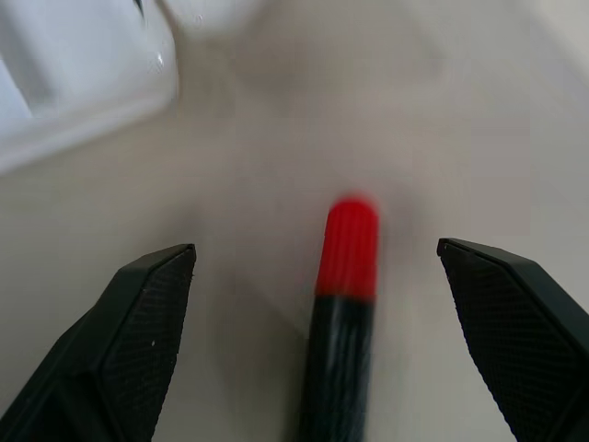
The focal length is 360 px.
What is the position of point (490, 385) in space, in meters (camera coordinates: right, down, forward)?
(0.043, 0.035, 0.077)

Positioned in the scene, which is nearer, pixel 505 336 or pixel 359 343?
pixel 505 336

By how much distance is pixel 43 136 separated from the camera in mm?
105

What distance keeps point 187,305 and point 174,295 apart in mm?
12

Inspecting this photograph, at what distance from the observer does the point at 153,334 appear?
0.071 metres

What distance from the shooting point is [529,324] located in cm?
6.6

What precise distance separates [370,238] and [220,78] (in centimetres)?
7.4

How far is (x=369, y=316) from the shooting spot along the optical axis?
0.331 feet

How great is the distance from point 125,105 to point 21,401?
0.088 m

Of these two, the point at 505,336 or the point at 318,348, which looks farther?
the point at 318,348

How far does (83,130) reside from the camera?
109 millimetres

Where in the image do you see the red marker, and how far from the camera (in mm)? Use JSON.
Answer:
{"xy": [342, 322], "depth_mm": 98}

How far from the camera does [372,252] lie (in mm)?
108

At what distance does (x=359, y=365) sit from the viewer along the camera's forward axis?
9.6 cm

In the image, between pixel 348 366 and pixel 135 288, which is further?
pixel 348 366

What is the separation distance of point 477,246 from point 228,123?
8.4cm

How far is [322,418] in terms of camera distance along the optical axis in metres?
0.091

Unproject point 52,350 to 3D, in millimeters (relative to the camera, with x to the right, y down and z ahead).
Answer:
(-39, 21, 58)
